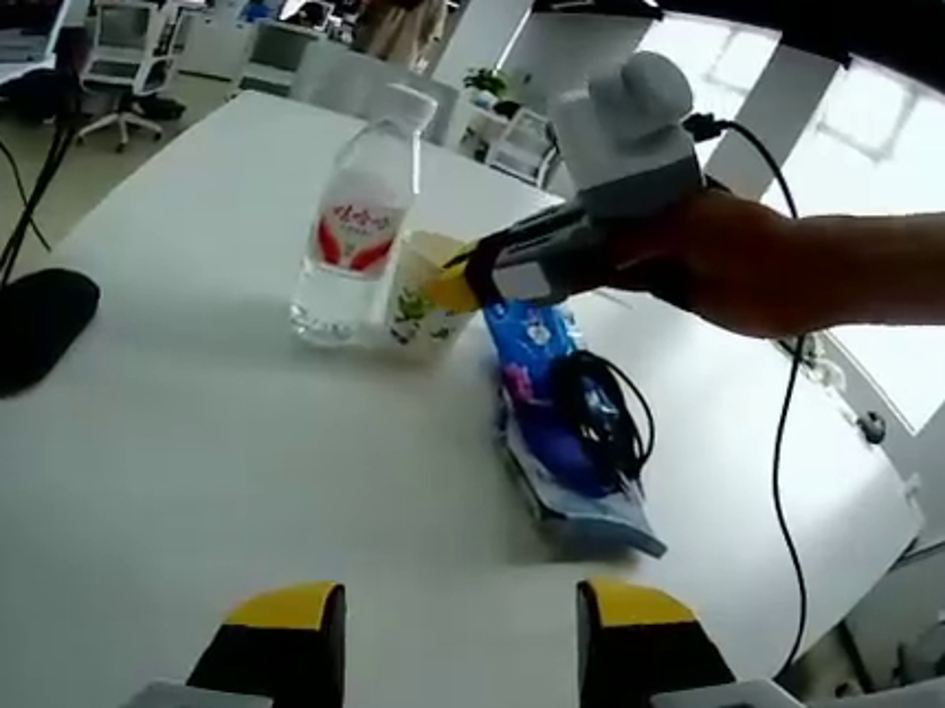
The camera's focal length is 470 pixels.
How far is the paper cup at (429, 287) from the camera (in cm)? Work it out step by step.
Physical span ≈ 9.2 cm
Endpoints: (429, 231), (429, 357)
Span in pixels = 357 - 231 = 126 px
Distance from the camera = focal length · physical span / span in pixels = 470 · 9.2 / 126 = 34.3 cm
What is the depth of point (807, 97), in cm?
205.1
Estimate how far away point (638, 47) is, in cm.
363.7
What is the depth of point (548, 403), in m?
0.326
